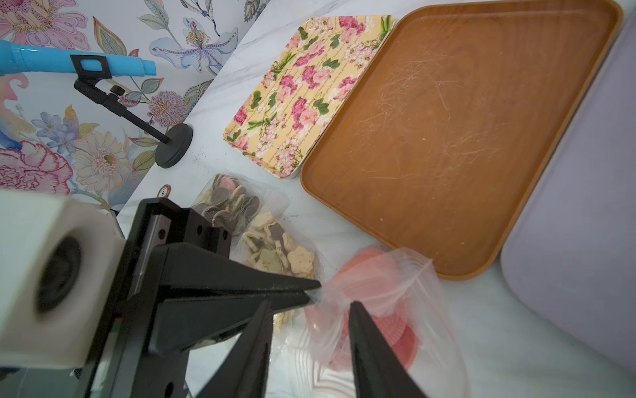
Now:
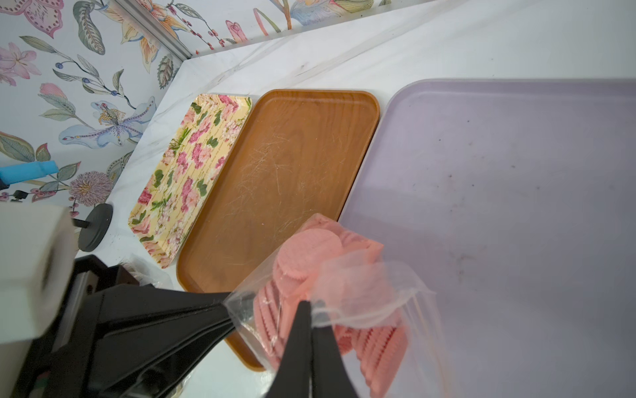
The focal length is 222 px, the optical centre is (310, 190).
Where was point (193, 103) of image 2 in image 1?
[300, 28]
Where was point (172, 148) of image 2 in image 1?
[273, 71]
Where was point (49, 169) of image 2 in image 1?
[149, 69]
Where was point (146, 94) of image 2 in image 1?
[231, 23]
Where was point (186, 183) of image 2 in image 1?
[298, 102]
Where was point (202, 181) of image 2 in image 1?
[321, 100]
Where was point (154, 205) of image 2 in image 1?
[252, 124]
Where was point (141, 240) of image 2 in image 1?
[244, 153]
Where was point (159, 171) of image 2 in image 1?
[257, 92]
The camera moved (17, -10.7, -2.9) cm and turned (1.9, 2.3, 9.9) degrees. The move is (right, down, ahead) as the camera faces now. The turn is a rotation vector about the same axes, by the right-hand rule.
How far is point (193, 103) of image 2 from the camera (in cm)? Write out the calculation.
Same point in image 1: (300, 28)
Lens distortion: small, but non-square pixels can throw off triangulation
Estimated depth ≈ 49.4 cm
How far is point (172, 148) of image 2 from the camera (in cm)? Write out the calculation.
Same point in image 1: (273, 71)
Lens distortion: small, but non-square pixels can throw off triangulation
Estimated depth ≈ 48.3 cm
